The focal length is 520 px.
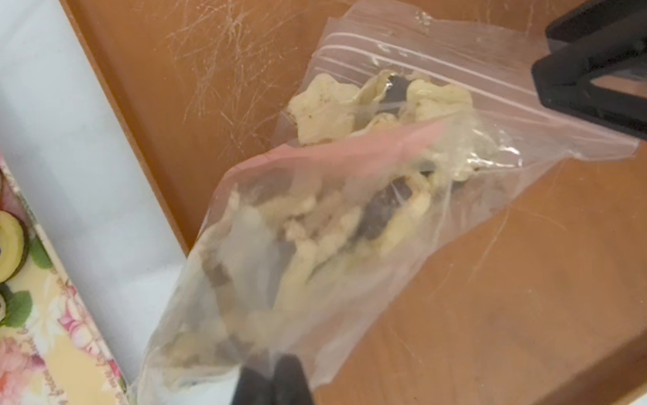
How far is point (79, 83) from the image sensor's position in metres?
0.23

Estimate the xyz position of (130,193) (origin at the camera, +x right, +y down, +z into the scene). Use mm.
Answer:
(-87, -4, 232)

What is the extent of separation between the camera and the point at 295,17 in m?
0.22

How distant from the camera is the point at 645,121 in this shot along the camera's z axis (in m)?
0.15

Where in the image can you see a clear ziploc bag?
[344, 221]

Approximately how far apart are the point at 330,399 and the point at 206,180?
3.80 inches

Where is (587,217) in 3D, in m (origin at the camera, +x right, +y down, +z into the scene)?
(0.103, 0.003, 0.221)

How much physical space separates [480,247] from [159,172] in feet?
0.45

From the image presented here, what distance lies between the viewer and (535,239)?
22.2cm

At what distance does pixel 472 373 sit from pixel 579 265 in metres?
0.06

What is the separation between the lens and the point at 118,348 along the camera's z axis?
23.3 centimetres

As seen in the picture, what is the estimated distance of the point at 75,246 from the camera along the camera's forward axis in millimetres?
233

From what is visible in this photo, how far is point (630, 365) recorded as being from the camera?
0.22 meters

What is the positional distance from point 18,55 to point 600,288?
0.27 metres

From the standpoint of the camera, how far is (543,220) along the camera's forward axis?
0.727ft

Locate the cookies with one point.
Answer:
[374, 106]
